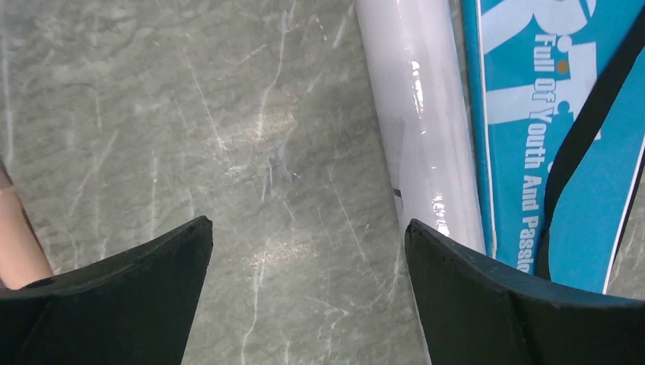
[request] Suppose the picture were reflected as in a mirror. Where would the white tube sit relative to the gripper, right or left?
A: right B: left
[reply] B
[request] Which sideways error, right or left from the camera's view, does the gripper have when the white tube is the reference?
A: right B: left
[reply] B
